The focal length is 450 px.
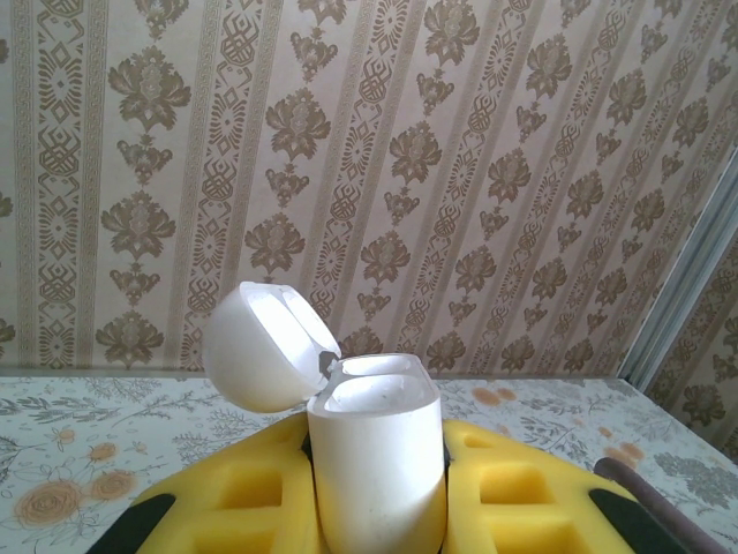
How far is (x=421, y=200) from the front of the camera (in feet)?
1.833

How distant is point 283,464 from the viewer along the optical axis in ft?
0.242

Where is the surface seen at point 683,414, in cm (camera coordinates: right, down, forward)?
(54.3, 24.0, 77.8)

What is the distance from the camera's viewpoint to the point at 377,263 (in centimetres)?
57.6

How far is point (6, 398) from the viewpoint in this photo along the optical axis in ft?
1.350

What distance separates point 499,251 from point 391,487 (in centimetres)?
59.9

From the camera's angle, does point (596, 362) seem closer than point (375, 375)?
No

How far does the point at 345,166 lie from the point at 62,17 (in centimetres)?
28.1

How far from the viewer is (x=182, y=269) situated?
49.5 cm

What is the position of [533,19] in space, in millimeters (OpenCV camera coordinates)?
(183, -295, 508)

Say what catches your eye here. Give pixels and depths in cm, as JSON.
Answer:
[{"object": "white case", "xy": [379, 450], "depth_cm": 6.7}, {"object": "lid", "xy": [269, 346], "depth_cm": 7.0}]

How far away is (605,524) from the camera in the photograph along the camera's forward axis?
5.9 cm

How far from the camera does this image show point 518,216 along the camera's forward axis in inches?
24.45

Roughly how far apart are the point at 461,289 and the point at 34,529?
1.691 feet

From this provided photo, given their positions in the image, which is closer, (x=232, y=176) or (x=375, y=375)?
(x=375, y=375)

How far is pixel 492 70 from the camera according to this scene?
519 millimetres

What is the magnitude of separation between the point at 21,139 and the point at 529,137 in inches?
21.56

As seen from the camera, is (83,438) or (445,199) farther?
(445,199)
